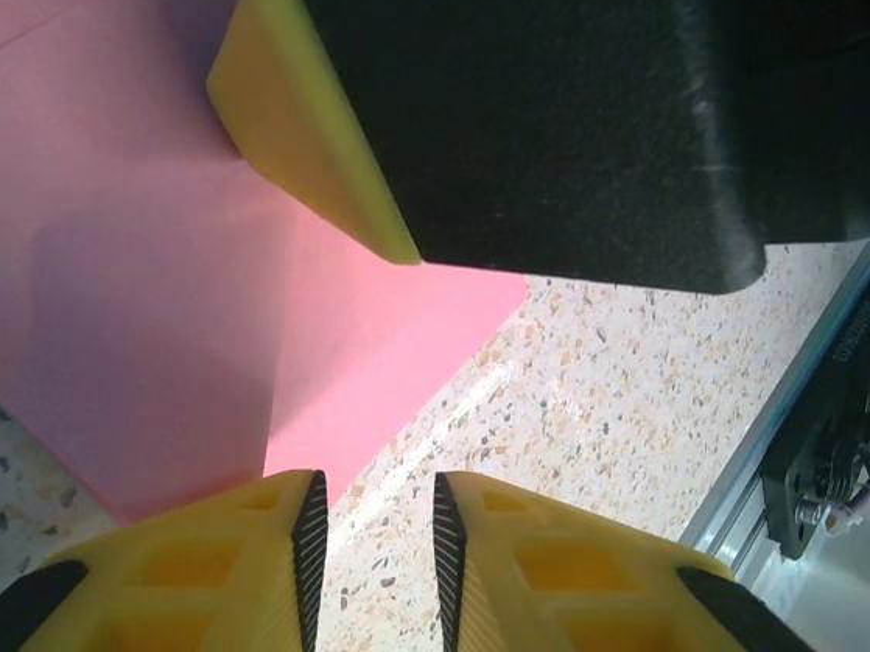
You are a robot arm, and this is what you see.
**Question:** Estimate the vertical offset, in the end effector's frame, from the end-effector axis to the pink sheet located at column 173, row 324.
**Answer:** up 2.4 cm

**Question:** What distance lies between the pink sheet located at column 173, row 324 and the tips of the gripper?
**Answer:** 4.2 cm

